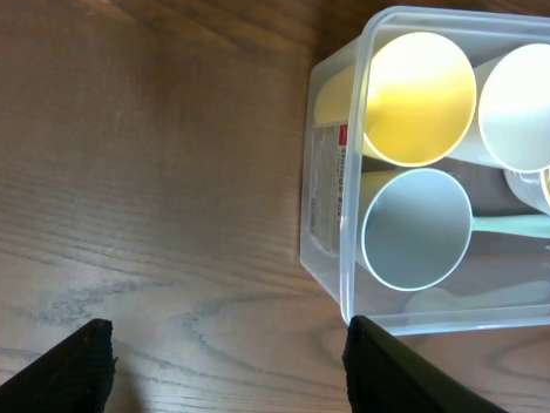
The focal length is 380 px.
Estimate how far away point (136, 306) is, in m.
0.296
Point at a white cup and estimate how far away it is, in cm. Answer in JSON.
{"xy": [524, 133], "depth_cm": 24.5}
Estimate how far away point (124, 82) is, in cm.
27.0
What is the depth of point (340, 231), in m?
0.212
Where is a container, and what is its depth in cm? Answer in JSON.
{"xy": [518, 284], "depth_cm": 35.9}
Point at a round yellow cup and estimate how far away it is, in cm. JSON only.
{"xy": [422, 82], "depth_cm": 25.0}
